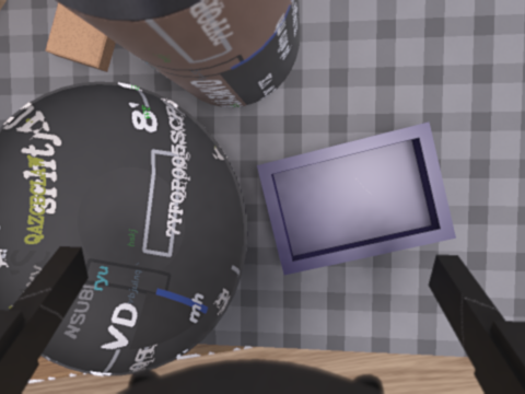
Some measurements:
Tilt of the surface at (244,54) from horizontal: 90 degrees
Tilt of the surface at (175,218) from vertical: 90 degrees
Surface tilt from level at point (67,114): 46 degrees
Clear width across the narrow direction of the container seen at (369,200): 0.041 meters
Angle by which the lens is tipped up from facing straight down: 7 degrees
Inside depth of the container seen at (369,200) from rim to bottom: 0.014 meters
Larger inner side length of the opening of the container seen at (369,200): 0.066 meters
